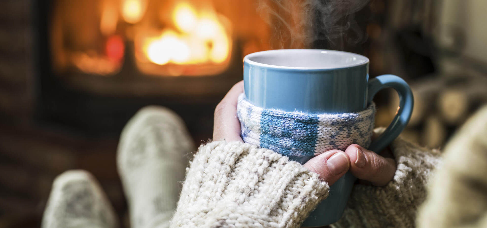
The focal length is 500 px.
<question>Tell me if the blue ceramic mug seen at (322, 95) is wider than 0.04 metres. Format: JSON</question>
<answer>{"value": true}</answer>
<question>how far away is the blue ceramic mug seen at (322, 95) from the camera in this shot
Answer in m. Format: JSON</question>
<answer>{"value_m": 0.332}</answer>
